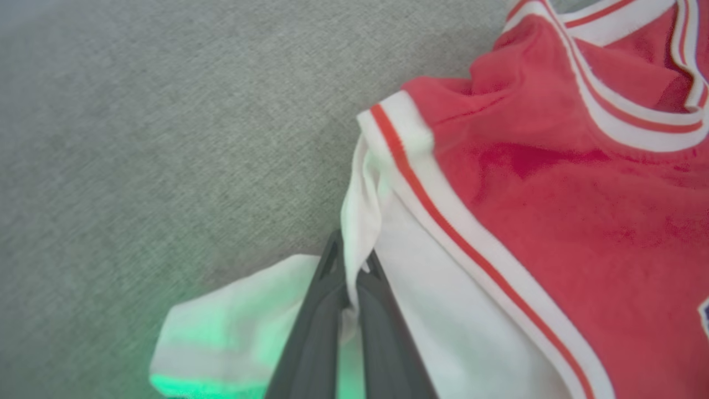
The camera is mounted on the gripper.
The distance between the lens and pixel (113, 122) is 11 cm.
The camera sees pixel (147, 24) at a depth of 13 cm.
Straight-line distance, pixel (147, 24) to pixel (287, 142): 9 cm.
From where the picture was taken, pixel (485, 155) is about 10 cm away.
